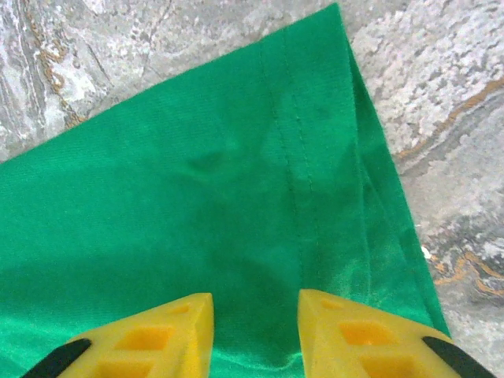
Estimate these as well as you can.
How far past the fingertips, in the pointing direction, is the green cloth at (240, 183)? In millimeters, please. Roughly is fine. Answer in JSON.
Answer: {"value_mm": 18}
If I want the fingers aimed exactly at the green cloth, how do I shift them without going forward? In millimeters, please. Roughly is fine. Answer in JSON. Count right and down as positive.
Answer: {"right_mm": -5, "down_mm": -33}
